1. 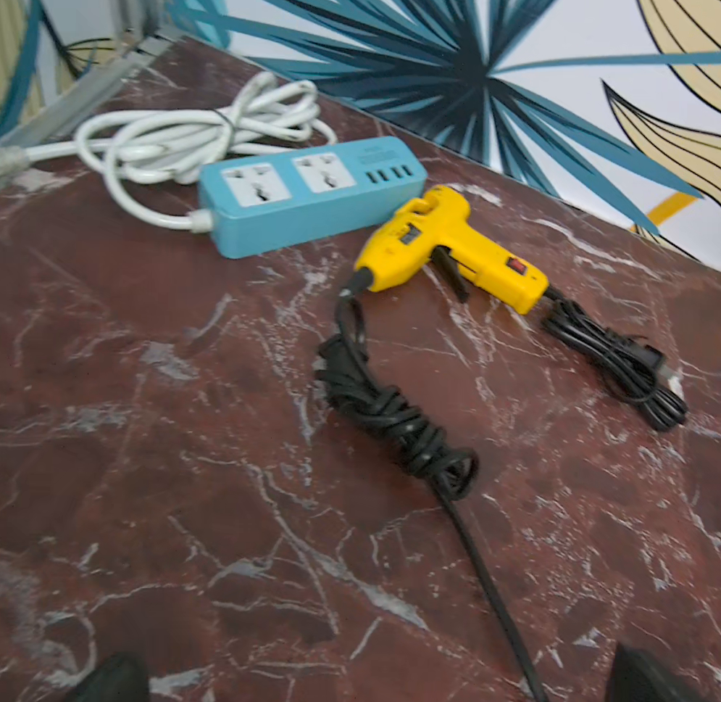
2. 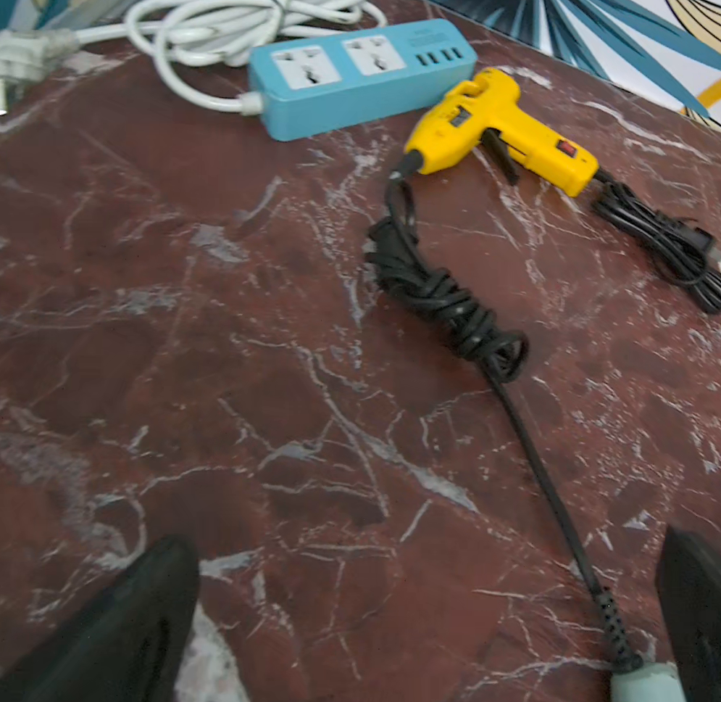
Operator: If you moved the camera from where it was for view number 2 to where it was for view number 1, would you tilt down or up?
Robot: Up
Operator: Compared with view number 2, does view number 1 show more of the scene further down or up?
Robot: Up
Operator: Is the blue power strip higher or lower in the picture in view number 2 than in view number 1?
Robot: Higher
